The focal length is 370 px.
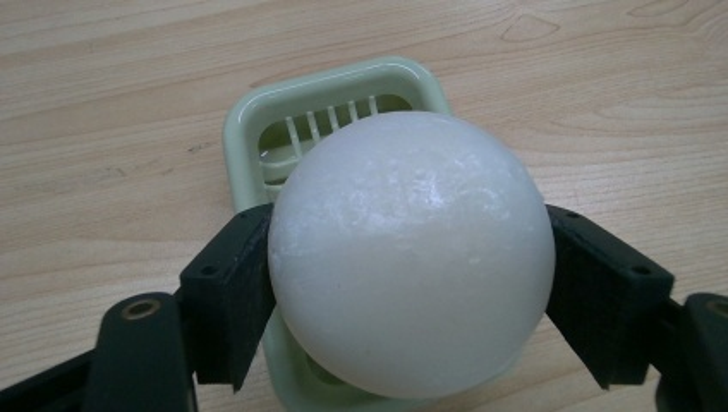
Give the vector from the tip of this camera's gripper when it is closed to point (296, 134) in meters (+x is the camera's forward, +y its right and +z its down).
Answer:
(0.038, -0.037, -0.036)

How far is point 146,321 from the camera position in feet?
0.200

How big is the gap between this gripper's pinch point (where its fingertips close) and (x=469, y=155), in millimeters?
43

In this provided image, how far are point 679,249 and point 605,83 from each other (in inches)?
3.25

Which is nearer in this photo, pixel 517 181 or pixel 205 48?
pixel 517 181

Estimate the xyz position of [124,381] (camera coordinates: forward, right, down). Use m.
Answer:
(0.050, -0.032, 0.024)

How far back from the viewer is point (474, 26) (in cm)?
18.6

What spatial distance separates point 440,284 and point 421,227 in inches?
0.44

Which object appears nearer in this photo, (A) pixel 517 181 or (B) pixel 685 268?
(A) pixel 517 181

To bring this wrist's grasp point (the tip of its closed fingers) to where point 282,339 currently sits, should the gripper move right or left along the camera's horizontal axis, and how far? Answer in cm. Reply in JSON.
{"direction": "left", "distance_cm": 3.5}

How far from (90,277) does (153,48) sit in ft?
0.367

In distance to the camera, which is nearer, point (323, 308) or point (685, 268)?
point (323, 308)

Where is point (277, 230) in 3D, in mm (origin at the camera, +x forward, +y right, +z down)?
(78, -18, 5)

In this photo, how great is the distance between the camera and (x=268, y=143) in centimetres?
15.1

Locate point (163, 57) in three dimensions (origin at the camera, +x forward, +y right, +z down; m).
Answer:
(0.182, -0.098, -0.073)

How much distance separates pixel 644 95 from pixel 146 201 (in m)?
0.236

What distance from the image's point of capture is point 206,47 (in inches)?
7.21

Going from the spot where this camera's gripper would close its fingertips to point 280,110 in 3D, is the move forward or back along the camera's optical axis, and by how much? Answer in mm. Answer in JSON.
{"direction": "forward", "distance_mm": 31}

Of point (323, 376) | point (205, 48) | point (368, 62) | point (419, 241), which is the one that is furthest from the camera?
point (205, 48)

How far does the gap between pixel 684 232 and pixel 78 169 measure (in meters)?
0.269

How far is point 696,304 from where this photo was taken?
0.063 m

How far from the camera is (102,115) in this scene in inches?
6.86

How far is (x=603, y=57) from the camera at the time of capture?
0.182 metres

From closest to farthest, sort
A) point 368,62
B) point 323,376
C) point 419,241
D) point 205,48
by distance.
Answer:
1. point 419,241
2. point 323,376
3. point 368,62
4. point 205,48

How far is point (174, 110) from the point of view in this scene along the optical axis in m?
0.175

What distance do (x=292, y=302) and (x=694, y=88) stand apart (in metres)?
0.215

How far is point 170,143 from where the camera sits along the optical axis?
17.0 centimetres
